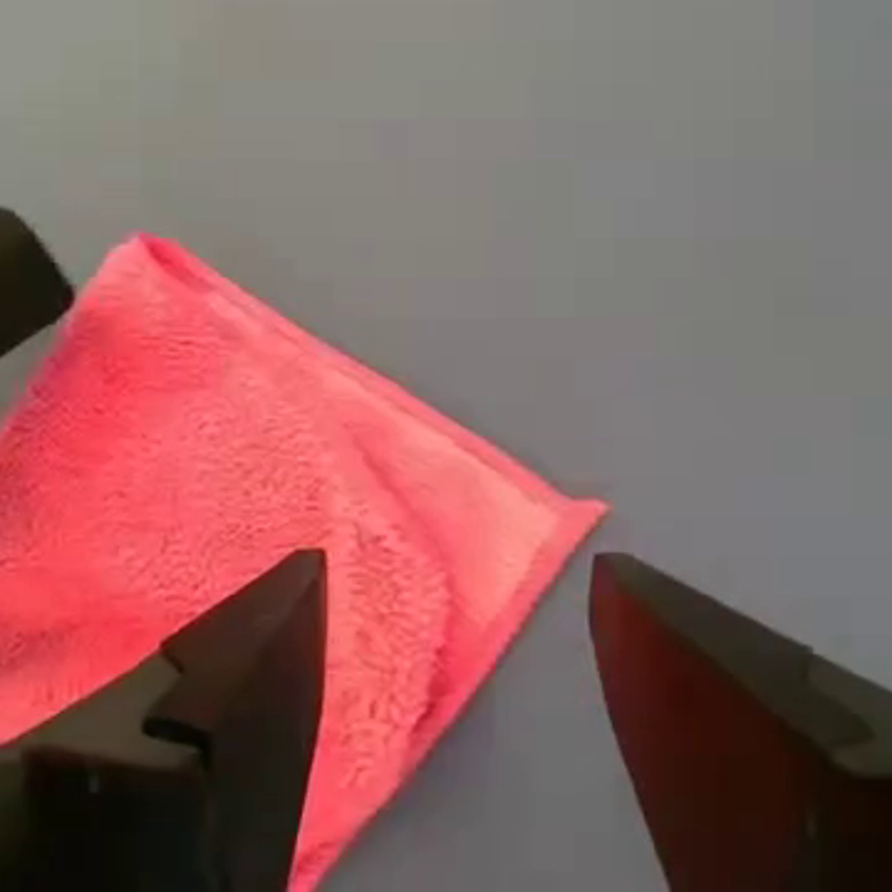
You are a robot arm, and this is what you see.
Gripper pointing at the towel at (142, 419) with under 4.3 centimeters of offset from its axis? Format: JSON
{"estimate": false}
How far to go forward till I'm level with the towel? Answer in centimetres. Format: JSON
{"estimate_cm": 10.7}
